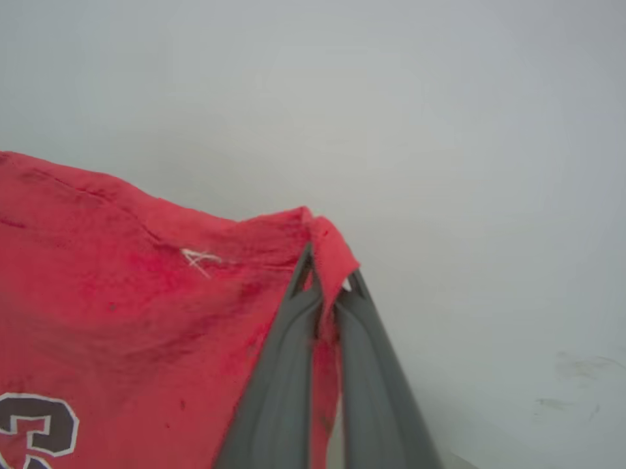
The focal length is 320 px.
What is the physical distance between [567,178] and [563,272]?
12.3 centimetres

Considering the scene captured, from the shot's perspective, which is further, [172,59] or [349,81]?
[172,59]

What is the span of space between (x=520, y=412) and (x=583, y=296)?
254 millimetres

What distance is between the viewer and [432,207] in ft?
1.352

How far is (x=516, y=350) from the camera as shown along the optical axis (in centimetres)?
46.0

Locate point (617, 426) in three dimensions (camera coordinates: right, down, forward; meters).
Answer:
(0.467, 0.296, 0.448)

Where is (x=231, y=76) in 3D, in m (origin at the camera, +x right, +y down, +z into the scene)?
(-0.113, -0.218, 0.438)

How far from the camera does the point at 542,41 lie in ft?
0.968

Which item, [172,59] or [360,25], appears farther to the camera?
[172,59]

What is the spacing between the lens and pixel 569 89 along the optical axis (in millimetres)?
303

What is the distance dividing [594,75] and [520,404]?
488 mm

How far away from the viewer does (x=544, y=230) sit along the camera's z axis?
14.57 inches

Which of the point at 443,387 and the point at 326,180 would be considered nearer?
the point at 326,180

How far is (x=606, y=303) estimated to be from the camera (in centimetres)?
37.7

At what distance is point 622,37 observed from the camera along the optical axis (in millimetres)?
264

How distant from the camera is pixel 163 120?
519 millimetres

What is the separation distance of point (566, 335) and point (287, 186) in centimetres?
44.7
